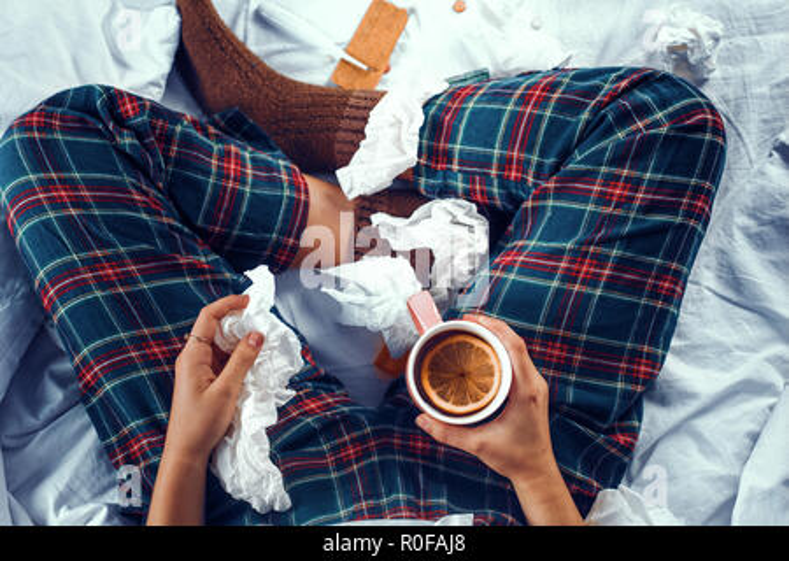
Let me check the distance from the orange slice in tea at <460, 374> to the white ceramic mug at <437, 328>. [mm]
42 mm
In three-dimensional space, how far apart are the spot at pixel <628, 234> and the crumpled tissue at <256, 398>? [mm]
365 mm
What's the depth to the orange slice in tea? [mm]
612 mm
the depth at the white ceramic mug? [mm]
599 mm
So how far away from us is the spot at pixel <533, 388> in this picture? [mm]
641 mm
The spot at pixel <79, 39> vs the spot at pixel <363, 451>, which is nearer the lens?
The spot at pixel <363, 451>
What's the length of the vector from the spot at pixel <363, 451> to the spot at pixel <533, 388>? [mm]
189 mm
